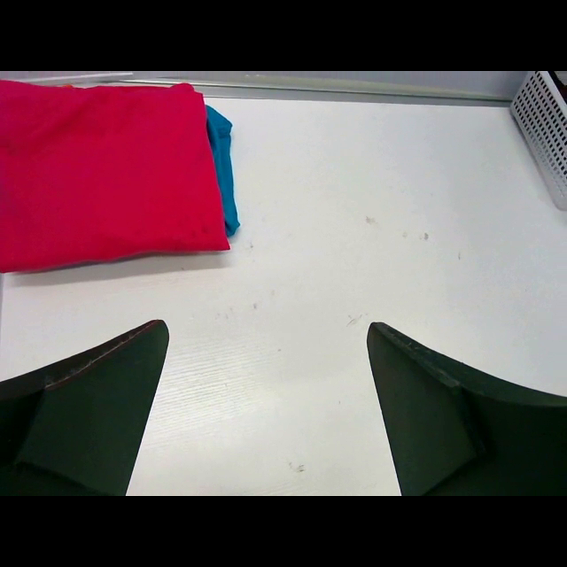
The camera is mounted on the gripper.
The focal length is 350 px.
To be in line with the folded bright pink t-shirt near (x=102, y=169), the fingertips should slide 19 centimetres left.
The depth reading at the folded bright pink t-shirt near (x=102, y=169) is 38 centimetres.
